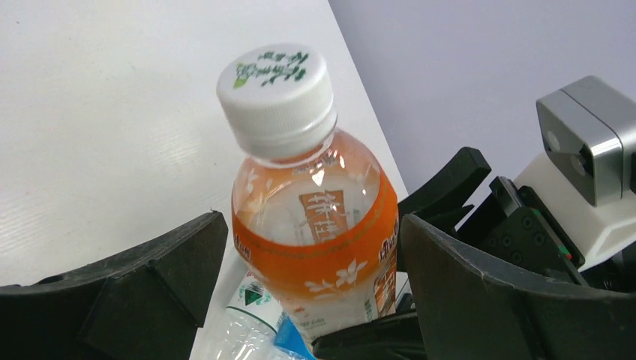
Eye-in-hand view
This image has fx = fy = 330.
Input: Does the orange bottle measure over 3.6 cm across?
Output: yes
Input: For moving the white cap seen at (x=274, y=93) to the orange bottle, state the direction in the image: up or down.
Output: down
